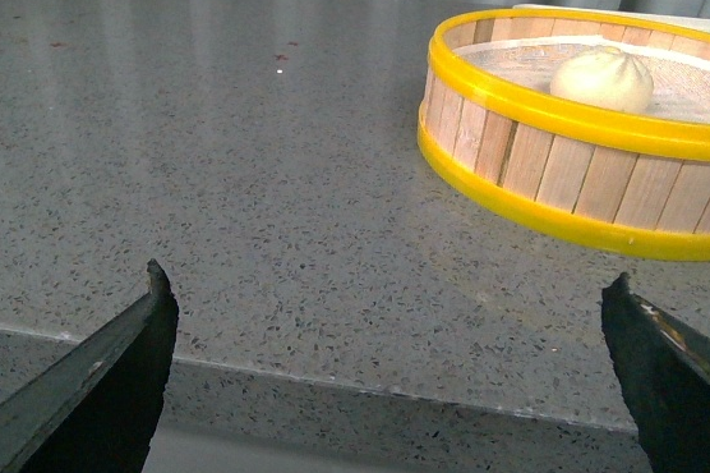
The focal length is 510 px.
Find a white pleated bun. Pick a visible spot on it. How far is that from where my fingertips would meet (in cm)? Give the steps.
Where the fingertips would meet: at (383, 302), depth ≈ 10.2 cm
White pleated bun: at (603, 77), depth ≈ 29.5 cm
Ahead = object depth − fingertip depth = 29.5 − 10.2 = 19.3 cm
Right of the fingertips ≈ 14.5 cm
Down from the fingertips ≈ -9.0 cm
Straight-line distance = √(ahead² + right² + down²) = √(19.3² + 14.5² + (-9.0)²) = 25.8 cm
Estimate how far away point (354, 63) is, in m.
0.47
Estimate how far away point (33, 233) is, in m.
0.23
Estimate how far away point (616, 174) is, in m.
0.22
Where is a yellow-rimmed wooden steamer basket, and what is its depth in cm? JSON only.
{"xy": [570, 169], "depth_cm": 23.1}
